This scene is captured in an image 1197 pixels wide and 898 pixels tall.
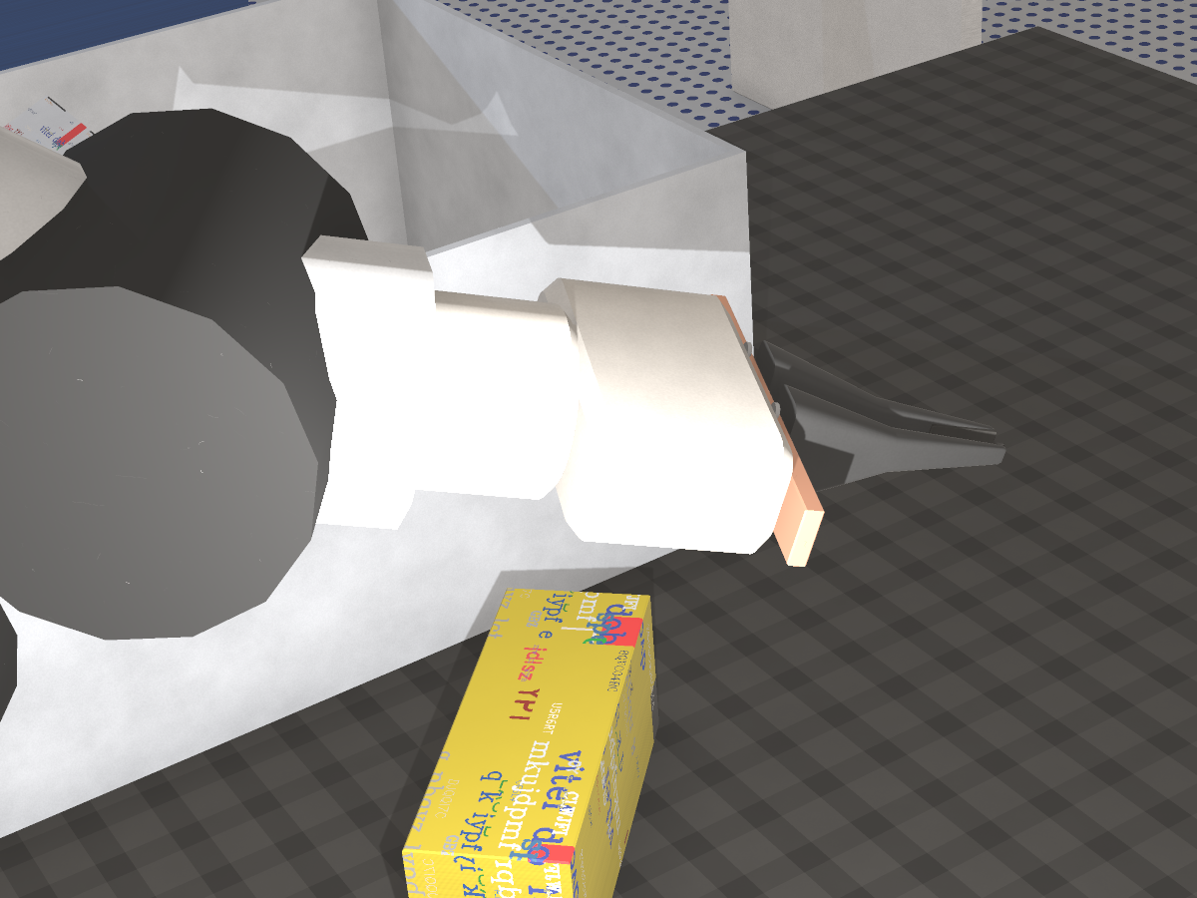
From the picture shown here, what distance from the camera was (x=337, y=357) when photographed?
58.8 centimetres

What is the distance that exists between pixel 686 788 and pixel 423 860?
18.0cm

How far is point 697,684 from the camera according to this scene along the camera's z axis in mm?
1092

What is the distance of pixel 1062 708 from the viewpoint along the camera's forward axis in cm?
105.5

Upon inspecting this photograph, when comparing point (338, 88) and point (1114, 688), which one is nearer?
point (1114, 688)

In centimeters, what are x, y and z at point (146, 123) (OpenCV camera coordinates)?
(-13.1, -9.4, 63.1)

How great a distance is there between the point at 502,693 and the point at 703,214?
0.947ft

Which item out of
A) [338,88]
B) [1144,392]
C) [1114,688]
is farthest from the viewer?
[338,88]

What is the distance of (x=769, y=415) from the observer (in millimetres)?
629

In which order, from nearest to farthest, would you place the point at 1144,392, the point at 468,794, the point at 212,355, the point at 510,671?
the point at 212,355 → the point at 468,794 → the point at 510,671 → the point at 1144,392

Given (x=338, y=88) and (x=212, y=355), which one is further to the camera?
(x=338, y=88)

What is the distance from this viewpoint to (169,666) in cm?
104.2

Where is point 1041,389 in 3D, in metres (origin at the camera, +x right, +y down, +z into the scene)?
(0.270, -0.036, 1.324)

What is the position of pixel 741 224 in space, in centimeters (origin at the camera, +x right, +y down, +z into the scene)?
(7.4, -11.7, 113.2)

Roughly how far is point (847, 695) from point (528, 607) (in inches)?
6.73

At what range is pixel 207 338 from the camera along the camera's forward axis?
54.3 centimetres

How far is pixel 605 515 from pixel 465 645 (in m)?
0.535

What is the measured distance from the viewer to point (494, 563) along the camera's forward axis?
1130mm

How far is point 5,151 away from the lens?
599mm

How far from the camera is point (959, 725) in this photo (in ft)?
3.443

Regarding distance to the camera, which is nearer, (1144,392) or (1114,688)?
(1114,688)

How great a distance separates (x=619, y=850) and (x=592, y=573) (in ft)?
0.743

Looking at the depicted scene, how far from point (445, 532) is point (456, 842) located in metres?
0.250
